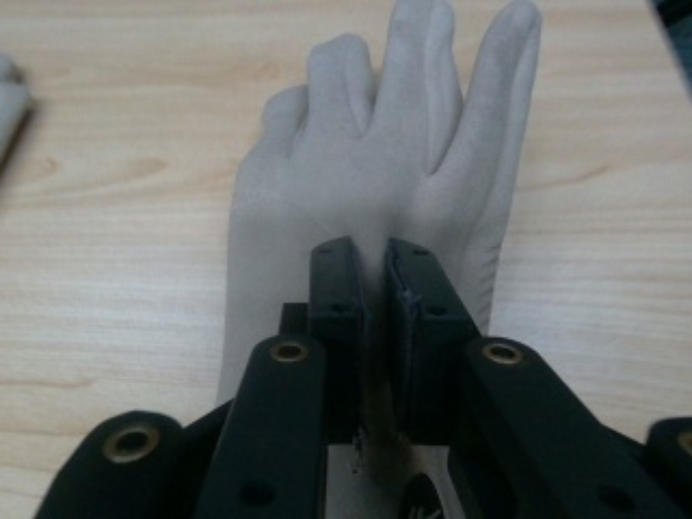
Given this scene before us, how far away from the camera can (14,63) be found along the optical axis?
22.3 cm

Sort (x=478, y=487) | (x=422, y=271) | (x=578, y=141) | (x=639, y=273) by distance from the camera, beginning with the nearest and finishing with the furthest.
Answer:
1. (x=478, y=487)
2. (x=422, y=271)
3. (x=639, y=273)
4. (x=578, y=141)

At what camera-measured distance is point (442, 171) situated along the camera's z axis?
150 millimetres

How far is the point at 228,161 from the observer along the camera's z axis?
199 millimetres

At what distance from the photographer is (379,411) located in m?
0.09

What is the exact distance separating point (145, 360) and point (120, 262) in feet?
0.14

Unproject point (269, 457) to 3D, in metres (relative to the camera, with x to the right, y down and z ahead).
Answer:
(-0.009, 0.022, 0.052)

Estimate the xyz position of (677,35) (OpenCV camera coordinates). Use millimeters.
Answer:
(768, -520, 1125)

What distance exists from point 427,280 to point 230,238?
3.50 inches

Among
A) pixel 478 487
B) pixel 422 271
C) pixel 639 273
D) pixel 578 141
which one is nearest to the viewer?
pixel 478 487

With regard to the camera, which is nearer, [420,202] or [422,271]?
[422,271]

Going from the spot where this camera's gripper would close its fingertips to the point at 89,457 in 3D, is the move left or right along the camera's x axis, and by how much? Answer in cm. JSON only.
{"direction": "left", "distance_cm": 3.2}

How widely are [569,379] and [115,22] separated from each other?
280mm

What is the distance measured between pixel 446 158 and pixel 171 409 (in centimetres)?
11.9

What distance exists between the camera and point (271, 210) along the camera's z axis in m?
0.16

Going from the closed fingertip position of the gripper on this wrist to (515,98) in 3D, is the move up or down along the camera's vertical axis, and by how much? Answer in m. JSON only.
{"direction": "up", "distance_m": 0.062}

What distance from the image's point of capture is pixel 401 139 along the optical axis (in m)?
0.16

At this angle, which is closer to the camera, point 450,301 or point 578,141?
point 450,301

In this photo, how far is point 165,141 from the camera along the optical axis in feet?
0.68

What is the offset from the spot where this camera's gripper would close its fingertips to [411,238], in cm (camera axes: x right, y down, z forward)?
(1.6, -1.2, 2.7)

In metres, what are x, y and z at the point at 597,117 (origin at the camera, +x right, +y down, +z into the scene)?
(0.107, -0.060, 0.205)

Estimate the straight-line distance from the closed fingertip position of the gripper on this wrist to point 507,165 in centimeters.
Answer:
7.6

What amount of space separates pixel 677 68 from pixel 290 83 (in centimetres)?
17.6

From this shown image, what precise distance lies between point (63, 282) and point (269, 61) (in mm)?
140

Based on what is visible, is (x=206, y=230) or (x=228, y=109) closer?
(x=206, y=230)

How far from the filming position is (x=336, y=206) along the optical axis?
5.92 inches

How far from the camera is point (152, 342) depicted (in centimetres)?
15.9
